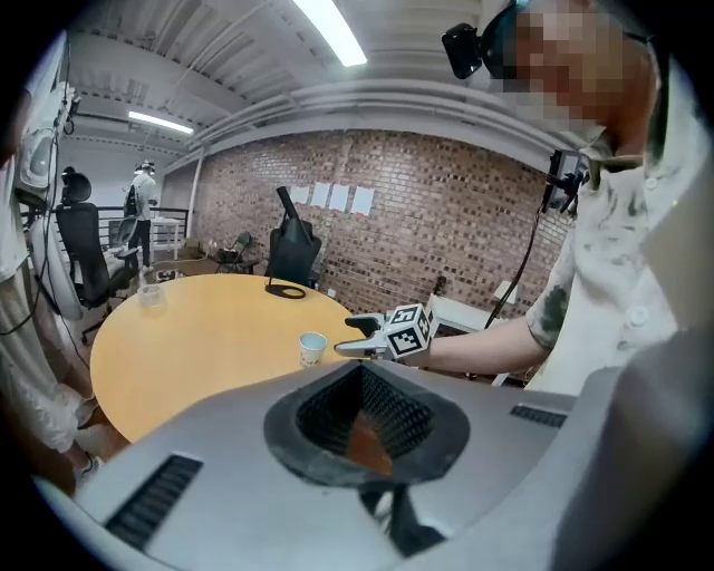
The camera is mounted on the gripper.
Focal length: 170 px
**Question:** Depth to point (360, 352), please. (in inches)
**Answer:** 13.2 in

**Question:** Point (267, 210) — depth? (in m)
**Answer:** 2.151 m

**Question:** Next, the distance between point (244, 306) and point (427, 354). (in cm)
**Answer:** 68.2 cm

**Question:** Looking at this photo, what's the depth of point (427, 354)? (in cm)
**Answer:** 32.2 cm

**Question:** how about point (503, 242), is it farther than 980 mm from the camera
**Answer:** yep

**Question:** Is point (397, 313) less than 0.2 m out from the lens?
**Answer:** nope

